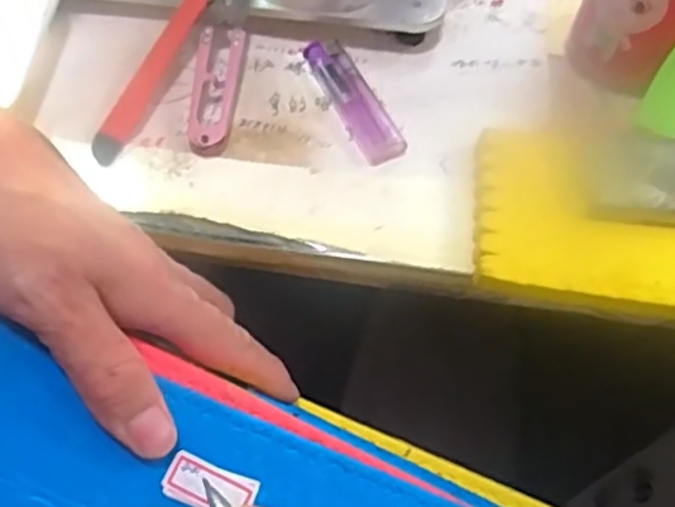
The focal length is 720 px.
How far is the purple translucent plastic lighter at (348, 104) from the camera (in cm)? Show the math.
Endpoints: (317, 41), (391, 161)
Physical size ≈ 6.8 cm
Size in the image = sqrt((391 - 317)^2 + (161 - 41)^2) = 141 px
Distance from the camera = focal length * physical size / size in the image = 720 * 6.8 / 141 = 34.7 cm
